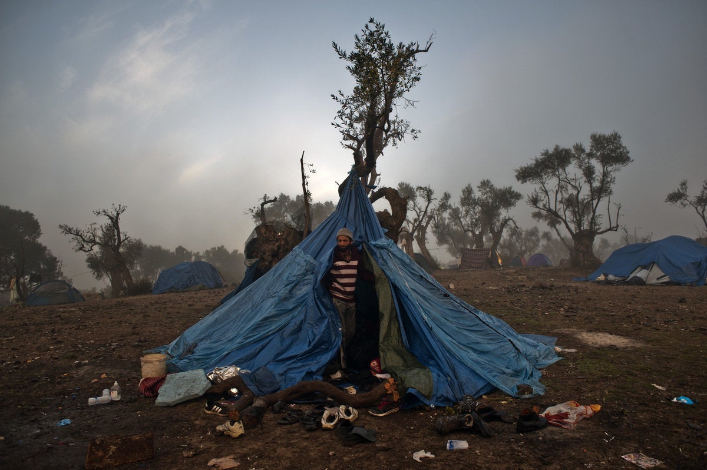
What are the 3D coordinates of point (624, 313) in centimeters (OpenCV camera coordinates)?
(675, 194, 937)

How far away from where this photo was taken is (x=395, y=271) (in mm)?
5496

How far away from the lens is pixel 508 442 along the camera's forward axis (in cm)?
324

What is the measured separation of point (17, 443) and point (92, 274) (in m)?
30.8

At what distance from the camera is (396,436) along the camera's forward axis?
3.49 m

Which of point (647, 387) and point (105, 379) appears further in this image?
point (105, 379)

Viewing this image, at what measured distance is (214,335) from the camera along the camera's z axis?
6.15 metres

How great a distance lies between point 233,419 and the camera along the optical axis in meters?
3.67

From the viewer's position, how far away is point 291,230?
1217cm

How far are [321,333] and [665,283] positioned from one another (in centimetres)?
1559

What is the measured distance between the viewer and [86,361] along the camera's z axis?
250 inches

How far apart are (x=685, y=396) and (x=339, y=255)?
434 cm

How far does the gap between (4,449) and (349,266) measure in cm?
402

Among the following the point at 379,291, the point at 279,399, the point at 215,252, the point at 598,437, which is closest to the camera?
the point at 598,437

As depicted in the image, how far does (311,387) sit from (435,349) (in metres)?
1.59

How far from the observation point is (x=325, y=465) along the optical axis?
2988 mm

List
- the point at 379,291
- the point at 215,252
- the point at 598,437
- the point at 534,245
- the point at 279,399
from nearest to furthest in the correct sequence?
the point at 598,437 → the point at 279,399 → the point at 379,291 → the point at 534,245 → the point at 215,252

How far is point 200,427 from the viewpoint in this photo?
150 inches

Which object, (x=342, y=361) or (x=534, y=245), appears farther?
(x=534, y=245)

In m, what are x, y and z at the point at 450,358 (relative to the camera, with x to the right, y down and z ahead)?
(1.21, 1.55, 4.72)

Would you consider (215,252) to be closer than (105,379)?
No

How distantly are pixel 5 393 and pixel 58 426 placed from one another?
1.73 meters

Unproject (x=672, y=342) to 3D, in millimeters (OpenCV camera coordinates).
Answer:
(5467, 1842, 6453)
